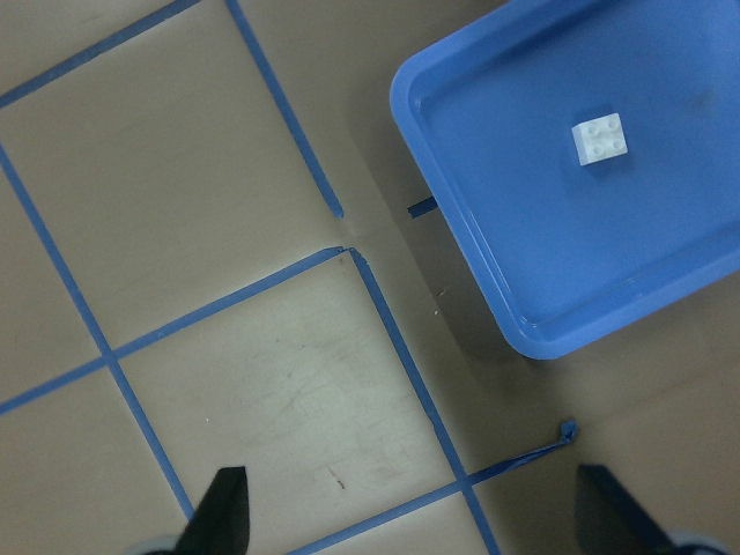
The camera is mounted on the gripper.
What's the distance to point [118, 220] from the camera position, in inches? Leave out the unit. 18.4
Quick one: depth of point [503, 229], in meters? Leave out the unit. 0.459
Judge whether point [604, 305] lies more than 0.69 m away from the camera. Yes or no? no
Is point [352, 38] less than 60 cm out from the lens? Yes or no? yes
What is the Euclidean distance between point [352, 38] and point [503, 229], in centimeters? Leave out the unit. 20.5
